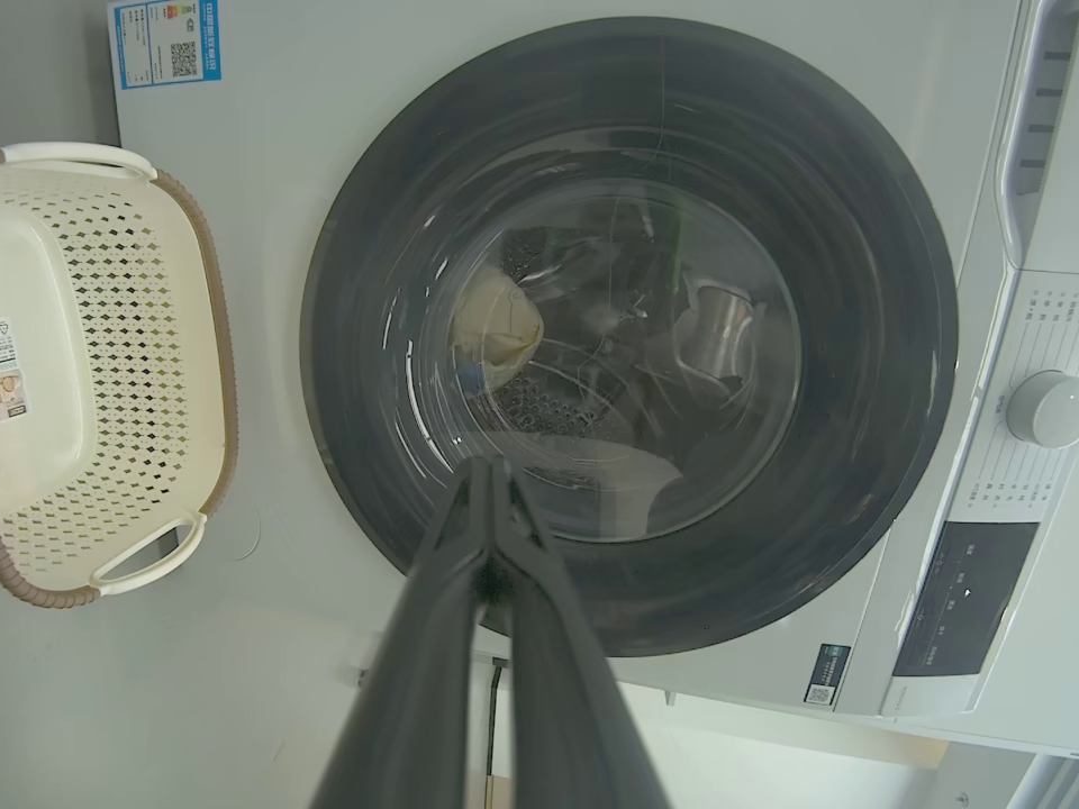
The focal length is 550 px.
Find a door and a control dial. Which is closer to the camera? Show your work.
Door: pixel (395, 224), depth ≈ 42.6 cm
Control dial: pixel (1050, 406), depth ≈ 35.6 cm
Comparison: 35.6 < 42.6
Answer: control dial
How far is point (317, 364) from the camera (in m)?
0.460
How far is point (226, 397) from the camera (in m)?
0.498
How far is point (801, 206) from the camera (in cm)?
38.2
